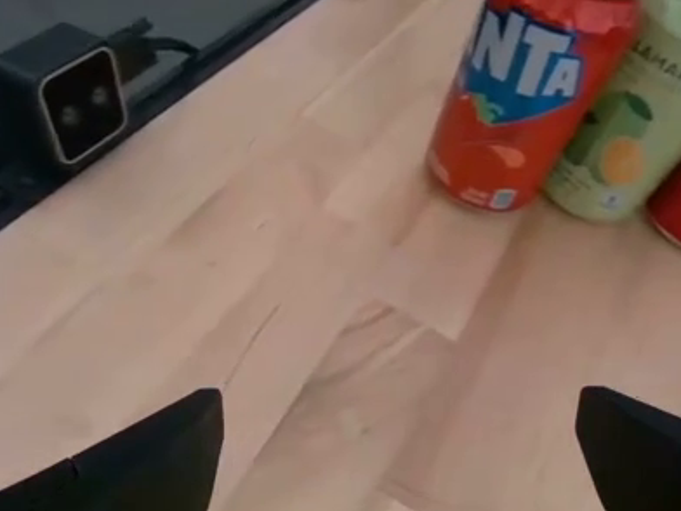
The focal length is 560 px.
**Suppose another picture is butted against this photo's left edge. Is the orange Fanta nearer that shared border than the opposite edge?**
no

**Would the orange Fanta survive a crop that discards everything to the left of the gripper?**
yes

